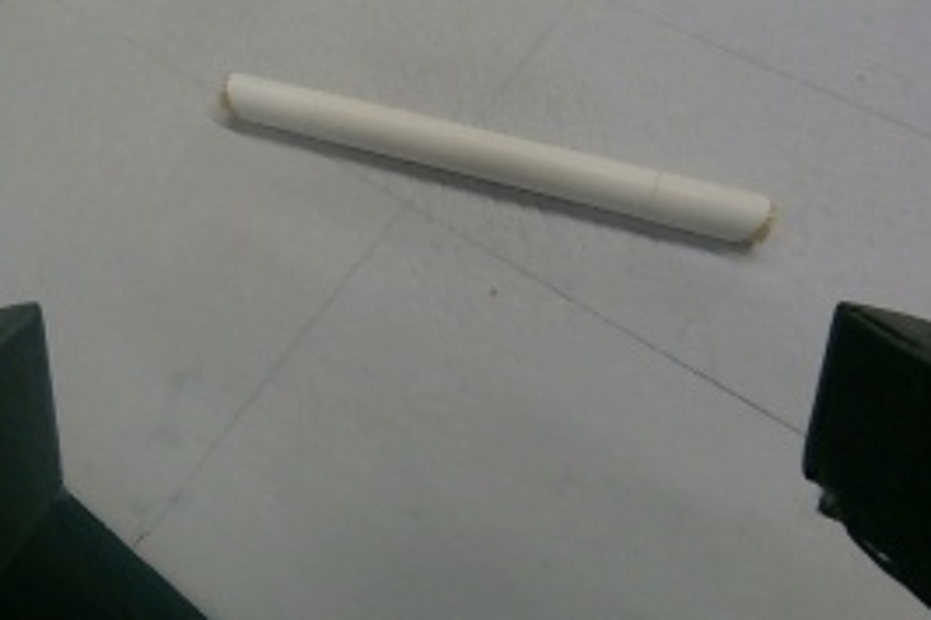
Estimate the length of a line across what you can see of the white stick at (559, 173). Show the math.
Actual size ≈ 14.6 cm
Opposite edges: (227, 94), (771, 224)
Apparent size = √((771 − 227)² + (224 − 94)²) = 559 px
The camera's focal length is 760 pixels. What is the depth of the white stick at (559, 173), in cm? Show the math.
Distance from the camera = focal length × actual size ÷ apparent size = 760 × 14.6 ÷ 559 = 19.8 cm
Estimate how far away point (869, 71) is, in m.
0.210
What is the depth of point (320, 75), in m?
0.228
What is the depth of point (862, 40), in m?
0.215
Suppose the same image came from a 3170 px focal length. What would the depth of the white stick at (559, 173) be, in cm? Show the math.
Distance from the camera = focal length × actual size ÷ apparent size = 3170 × 14.6 ÷ 559 = 82.8 cm
